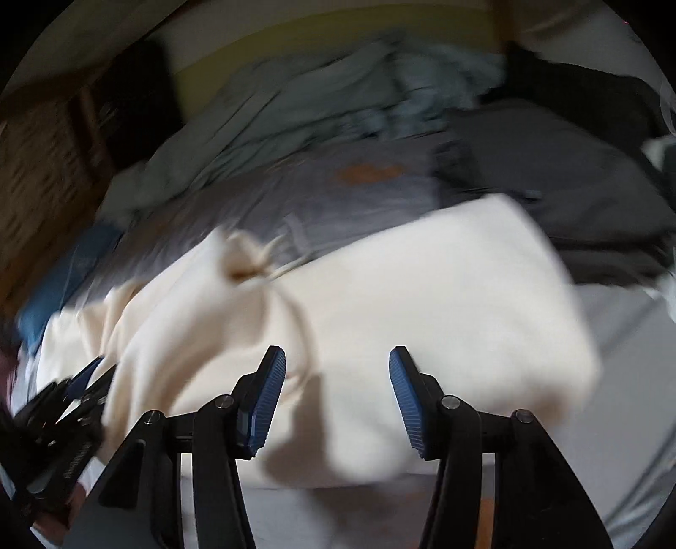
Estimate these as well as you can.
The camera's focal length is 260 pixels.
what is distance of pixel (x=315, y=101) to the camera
Roughly 58.4 centimeters.

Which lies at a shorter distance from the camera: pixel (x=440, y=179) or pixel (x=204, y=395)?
Pixel (x=204, y=395).

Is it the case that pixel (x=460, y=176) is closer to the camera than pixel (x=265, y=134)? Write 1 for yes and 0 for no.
1

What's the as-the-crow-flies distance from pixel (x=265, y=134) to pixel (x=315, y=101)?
Roughly 17.6 centimeters.

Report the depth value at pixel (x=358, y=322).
Roughly 14.8 centimeters.

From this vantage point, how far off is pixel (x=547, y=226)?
Roughly 14.6 centimeters.

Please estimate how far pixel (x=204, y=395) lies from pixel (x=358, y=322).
Roughly 10.5 centimeters.

